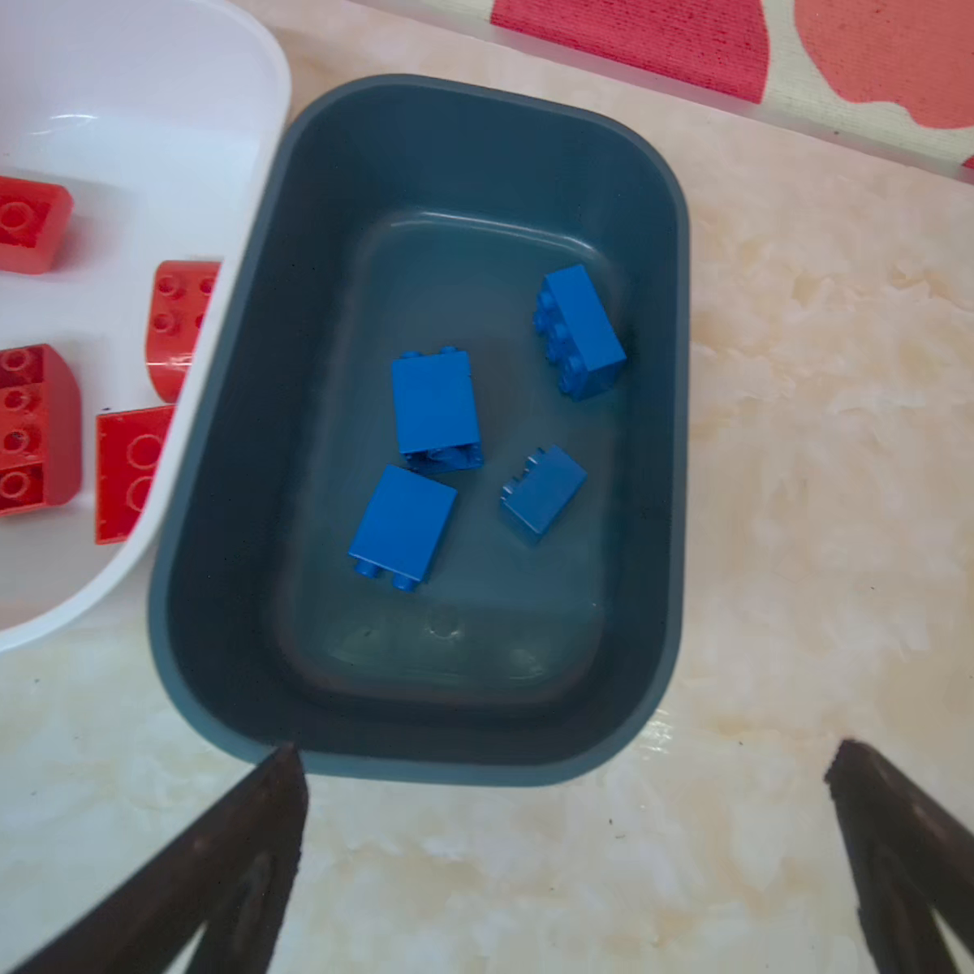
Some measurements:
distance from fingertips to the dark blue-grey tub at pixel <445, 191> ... 10.0 in
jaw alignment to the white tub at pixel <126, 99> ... Left: 8.2 in, up: 4.6 in
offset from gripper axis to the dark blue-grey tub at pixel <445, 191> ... Left: 2.3 in, up: 3.1 in
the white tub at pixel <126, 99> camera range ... 10.3 in
